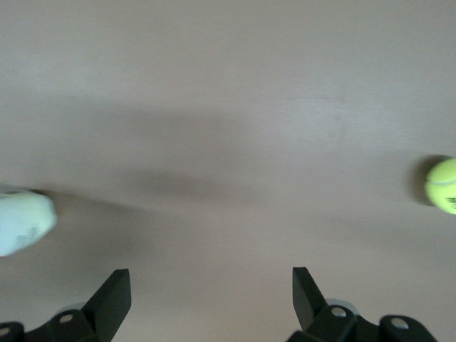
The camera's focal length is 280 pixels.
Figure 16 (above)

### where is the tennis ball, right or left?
right

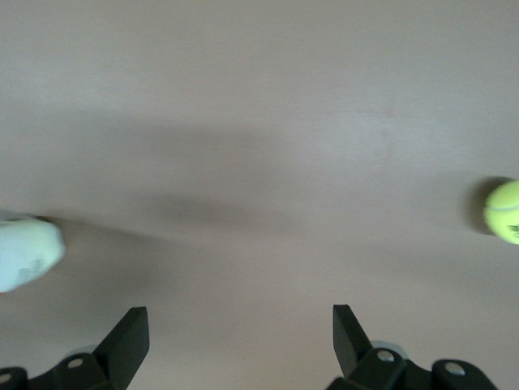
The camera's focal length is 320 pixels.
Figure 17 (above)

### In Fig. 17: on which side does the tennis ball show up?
right

